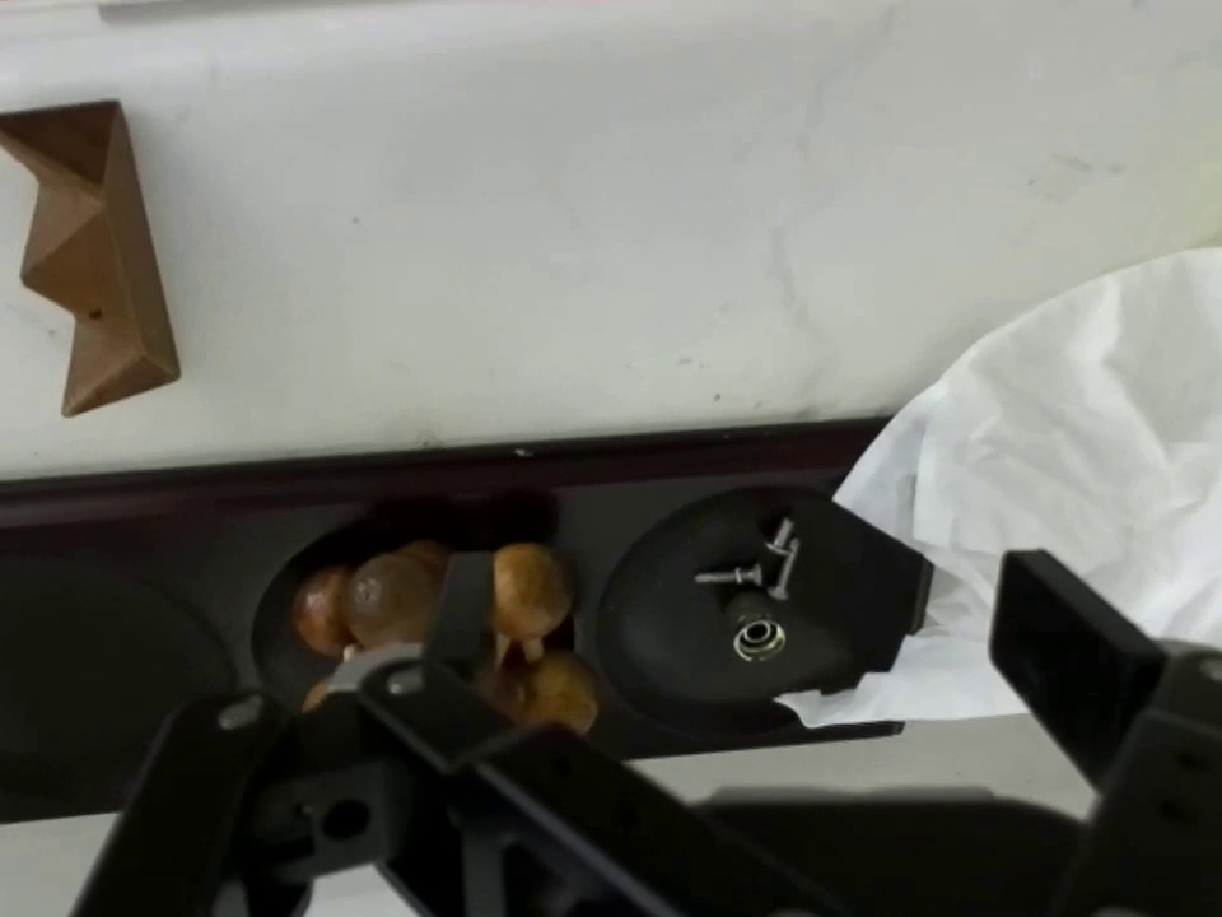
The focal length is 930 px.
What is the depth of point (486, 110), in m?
0.204
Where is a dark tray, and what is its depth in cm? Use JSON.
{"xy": [59, 688], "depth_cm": 25.6}
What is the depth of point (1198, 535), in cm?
24.6
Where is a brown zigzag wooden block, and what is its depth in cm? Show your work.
Position in the image: (87, 261)
Opposite edges: (48, 108), (128, 397)
Size in the image = √((128 - 48)² + (397 - 108)²) = 300 px
Actual size ≈ 6.1 cm
Depth = focal length × actual size / size in the image = 930 × 6.1 / 300 = 18.9 cm
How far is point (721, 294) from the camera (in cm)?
23.1
